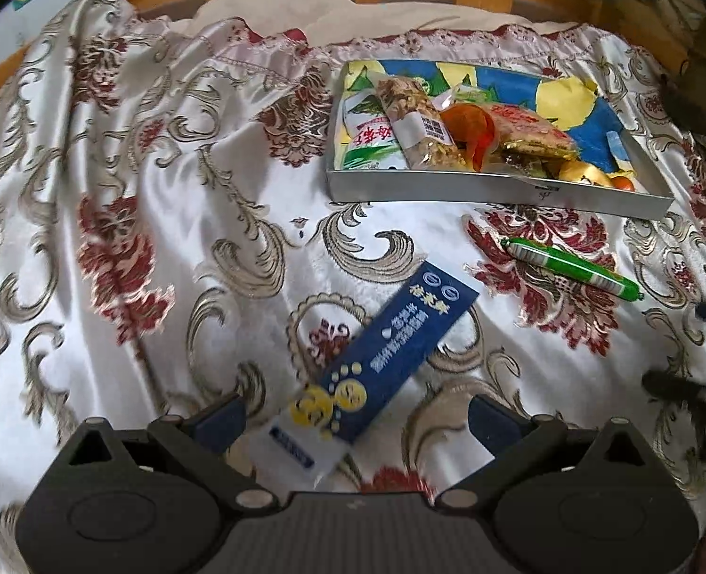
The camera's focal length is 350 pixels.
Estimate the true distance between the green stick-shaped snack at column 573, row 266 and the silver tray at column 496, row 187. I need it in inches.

Around 3.6 in.

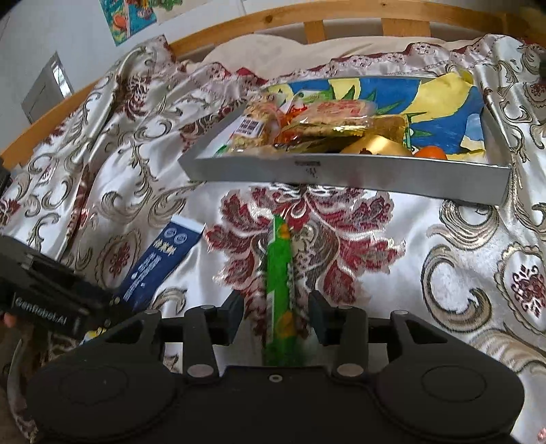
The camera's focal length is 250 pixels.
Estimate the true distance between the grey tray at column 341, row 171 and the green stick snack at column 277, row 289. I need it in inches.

Around 4.5 in.

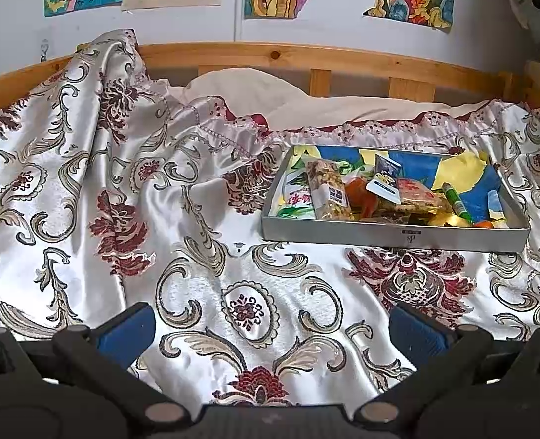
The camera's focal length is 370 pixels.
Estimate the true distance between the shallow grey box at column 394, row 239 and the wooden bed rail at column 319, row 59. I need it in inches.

Around 20.5 in.

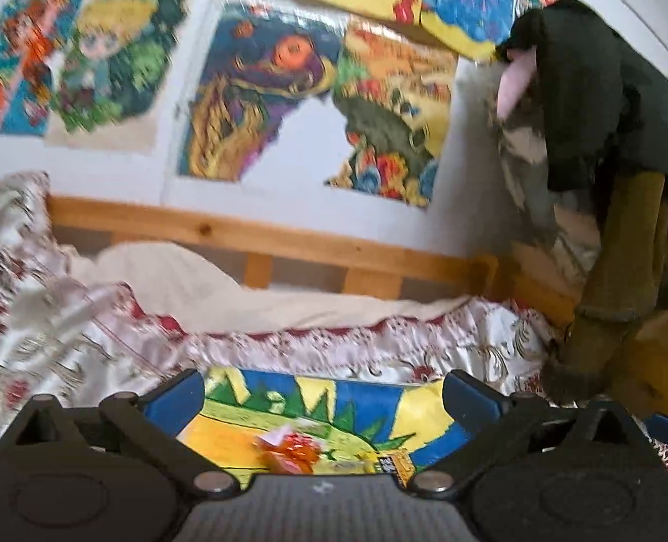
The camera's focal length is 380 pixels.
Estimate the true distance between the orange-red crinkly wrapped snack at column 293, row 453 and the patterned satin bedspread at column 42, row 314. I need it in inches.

Around 14.9 in.

